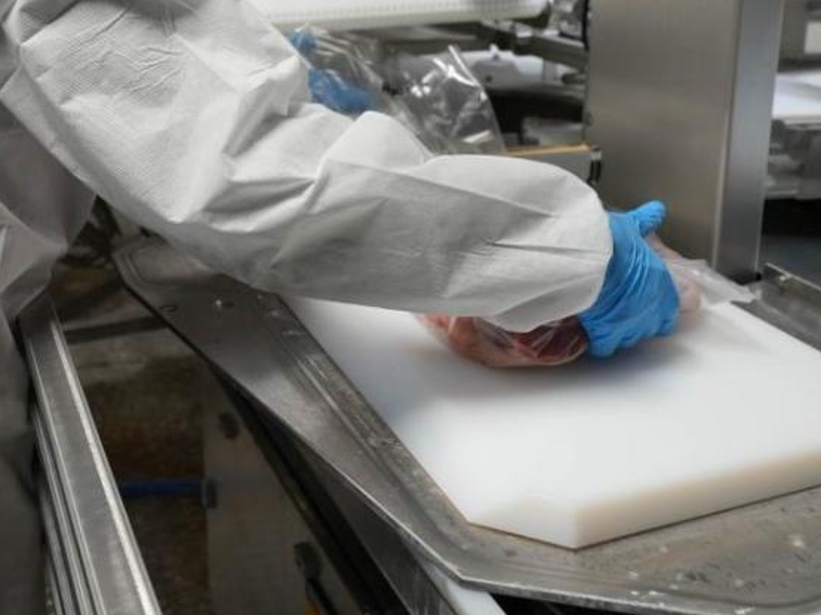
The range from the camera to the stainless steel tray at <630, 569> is 23.3 in.
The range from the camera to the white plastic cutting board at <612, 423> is 26.8 in.
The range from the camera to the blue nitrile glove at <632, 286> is 28.7 in.
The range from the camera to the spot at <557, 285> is 26.9 in.
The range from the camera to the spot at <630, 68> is 40.6 in.
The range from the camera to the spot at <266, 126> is 25.6 in.
